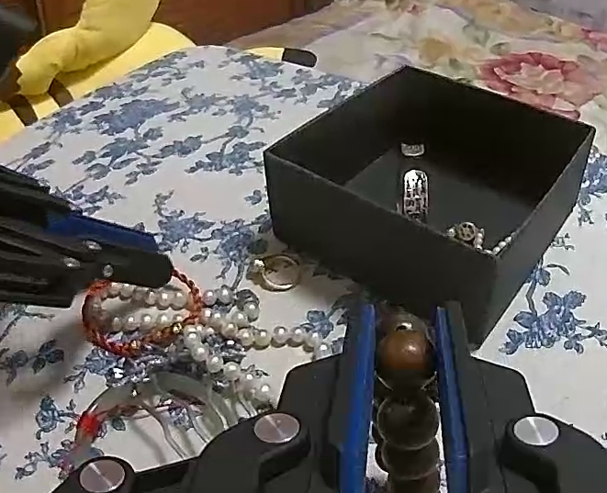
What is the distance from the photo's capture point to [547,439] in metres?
0.073

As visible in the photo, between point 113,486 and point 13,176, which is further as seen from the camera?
point 13,176

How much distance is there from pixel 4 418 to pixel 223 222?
0.547ft

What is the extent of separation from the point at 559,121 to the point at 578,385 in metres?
0.145

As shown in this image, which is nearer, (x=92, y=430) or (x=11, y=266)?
(x=11, y=266)

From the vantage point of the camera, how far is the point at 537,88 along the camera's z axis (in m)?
1.028

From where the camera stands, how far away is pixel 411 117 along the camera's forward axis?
34.7cm

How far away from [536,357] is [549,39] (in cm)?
120.3

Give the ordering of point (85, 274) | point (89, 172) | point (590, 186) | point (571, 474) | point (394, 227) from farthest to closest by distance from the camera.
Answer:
1. point (89, 172)
2. point (590, 186)
3. point (394, 227)
4. point (85, 274)
5. point (571, 474)

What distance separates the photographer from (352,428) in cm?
8.3

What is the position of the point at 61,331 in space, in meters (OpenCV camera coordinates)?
(-0.126, 0.046, 0.272)

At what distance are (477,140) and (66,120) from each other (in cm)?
33.0

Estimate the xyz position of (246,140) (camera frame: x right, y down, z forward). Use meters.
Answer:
(-0.041, -0.074, 0.396)

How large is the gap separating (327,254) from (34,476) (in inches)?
7.07

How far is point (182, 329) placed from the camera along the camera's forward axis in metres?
0.265

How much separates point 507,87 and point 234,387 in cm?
96.9

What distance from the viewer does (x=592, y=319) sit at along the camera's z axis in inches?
9.82

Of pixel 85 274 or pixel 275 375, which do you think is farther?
pixel 275 375

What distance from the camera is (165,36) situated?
73.9 cm

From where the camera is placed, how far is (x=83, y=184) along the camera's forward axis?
0.369 metres

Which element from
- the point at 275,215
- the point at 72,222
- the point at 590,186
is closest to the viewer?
the point at 72,222

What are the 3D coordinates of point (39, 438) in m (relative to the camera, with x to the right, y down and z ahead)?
(-0.121, 0.088, 0.226)

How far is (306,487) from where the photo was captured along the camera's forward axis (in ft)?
0.247
